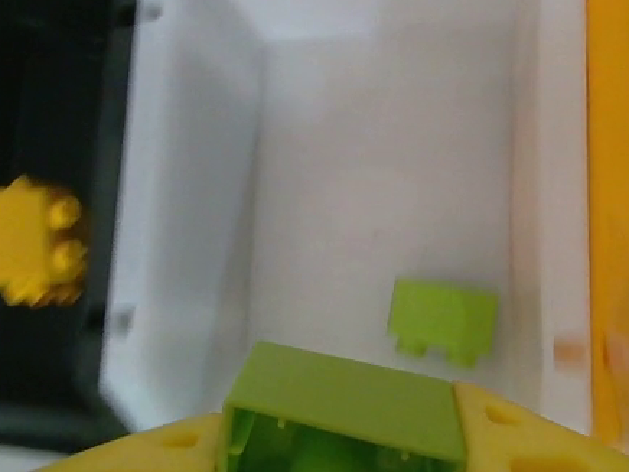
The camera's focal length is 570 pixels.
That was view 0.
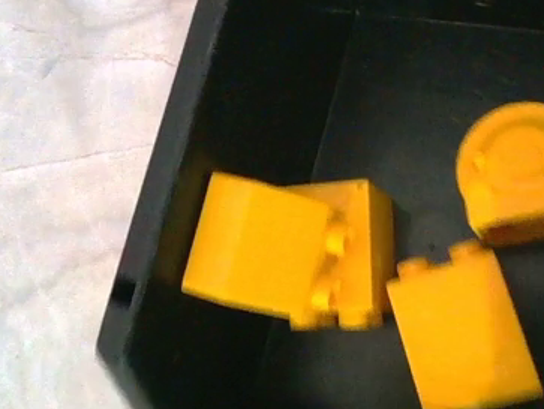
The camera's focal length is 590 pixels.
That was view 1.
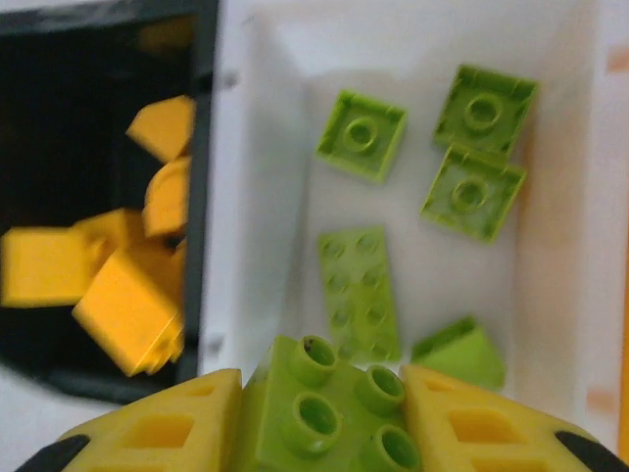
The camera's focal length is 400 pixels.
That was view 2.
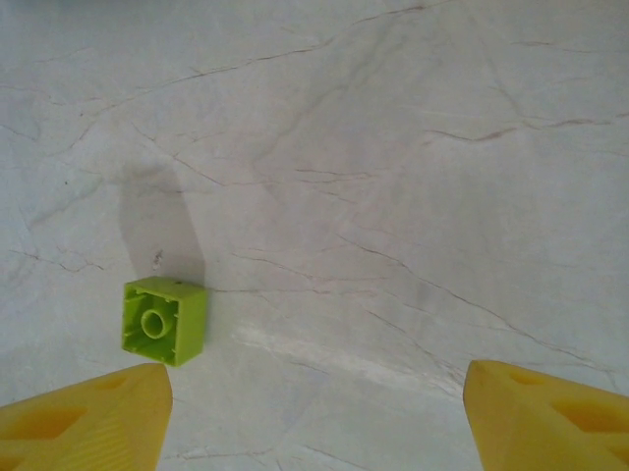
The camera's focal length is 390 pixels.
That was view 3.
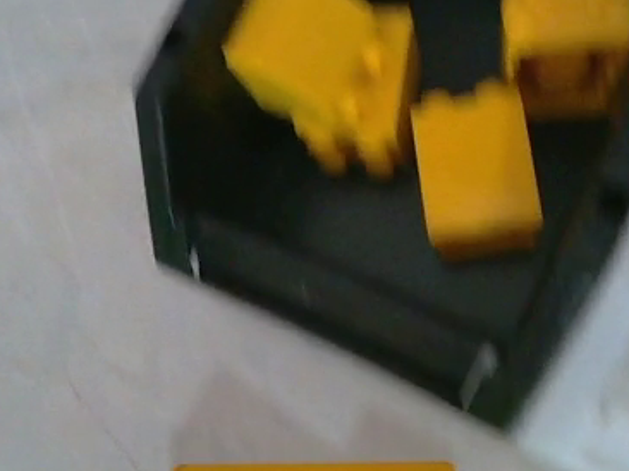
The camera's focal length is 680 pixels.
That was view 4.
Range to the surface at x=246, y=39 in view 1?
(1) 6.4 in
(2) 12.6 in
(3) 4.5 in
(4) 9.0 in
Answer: (1) 6.4 in
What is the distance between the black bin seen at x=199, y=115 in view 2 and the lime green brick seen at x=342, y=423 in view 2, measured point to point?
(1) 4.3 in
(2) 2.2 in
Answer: (1) 4.3 in
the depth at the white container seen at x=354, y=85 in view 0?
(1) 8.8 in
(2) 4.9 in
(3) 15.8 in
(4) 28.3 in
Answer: (1) 8.8 in
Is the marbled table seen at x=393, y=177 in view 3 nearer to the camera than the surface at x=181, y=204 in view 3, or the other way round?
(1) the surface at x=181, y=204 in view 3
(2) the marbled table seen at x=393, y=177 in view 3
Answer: (2) the marbled table seen at x=393, y=177 in view 3
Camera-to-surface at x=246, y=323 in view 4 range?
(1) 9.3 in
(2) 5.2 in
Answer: (1) 9.3 in
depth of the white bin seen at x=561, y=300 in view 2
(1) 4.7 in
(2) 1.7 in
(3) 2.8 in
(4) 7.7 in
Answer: (1) 4.7 in
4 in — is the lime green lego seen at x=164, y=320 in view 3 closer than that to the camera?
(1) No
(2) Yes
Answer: (1) No
